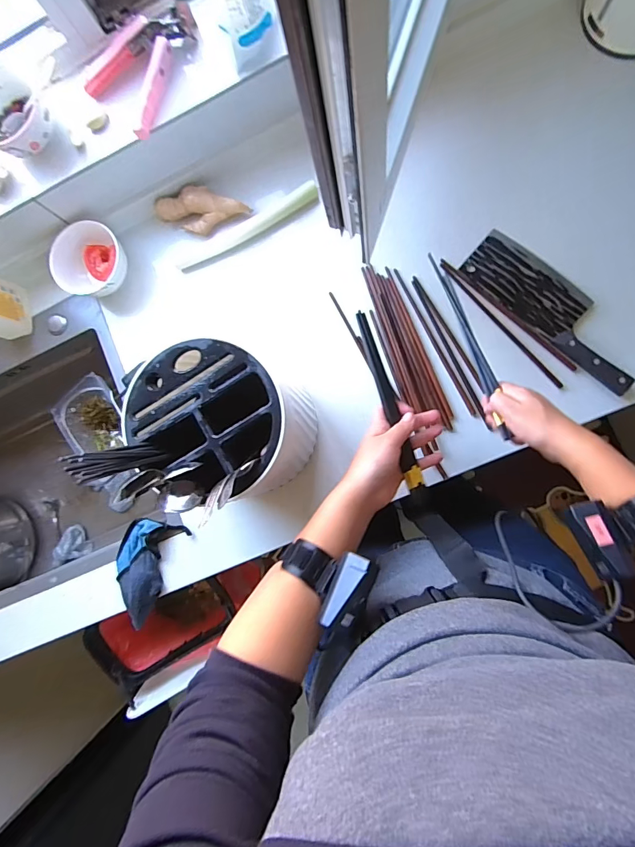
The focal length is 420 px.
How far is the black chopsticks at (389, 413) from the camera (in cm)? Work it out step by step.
Endpoints: (361, 311), (417, 490)
True span ~ 22.7 cm
Span in the image = sqrt((417 - 361)**2 + (490 - 311)**2) = 188 px
Depth = focal length * true span / span in the image = 420 * 22.7 / 188 = 50.7 cm
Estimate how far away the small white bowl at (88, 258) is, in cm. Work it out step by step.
Endpoints: (48, 259), (127, 259)
True span ~ 12.6 cm
Span in the image = 127 - 48 = 79 px
Depth = focal length * true span / span in the image = 420 * 12.6 / 79 = 67.0 cm
